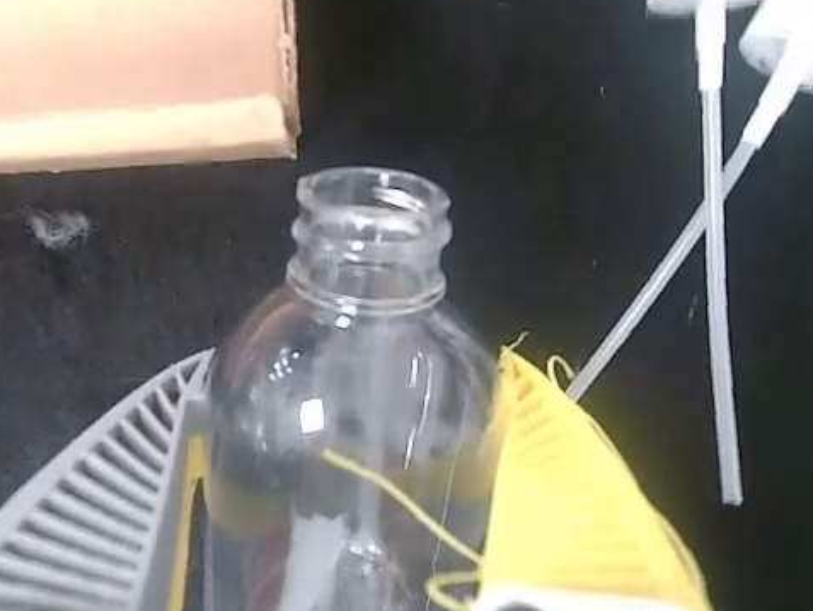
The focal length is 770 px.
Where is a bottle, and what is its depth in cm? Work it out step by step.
Position in the image: (353, 362)
Edge pixels: (210, 427), (495, 427)
Size in the image = 495 − 210 = 285 px
Physical size ≈ 4.1 cm
Distance from the camera = focal length × physical size ÷ size in the image = 770 × 4.1 ÷ 285 = 11.1 cm
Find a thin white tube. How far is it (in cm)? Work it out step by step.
Position in the image: (709, 98)
Edge pixels: (707, 91), (730, 503)
Size in the image = √((730 − 707)² + (503 − 91)²) = 413 px
Physical size ≈ 9.3 cm
Distance from the camera = focal length × physical size ÷ size in the image = 770 × 9.3 ÷ 413 = 17.3 cm
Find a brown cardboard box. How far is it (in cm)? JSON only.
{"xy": [4, 21], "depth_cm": 17.5}
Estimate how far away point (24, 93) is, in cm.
17.6
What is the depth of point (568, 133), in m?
0.17
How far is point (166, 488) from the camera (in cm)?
9.8
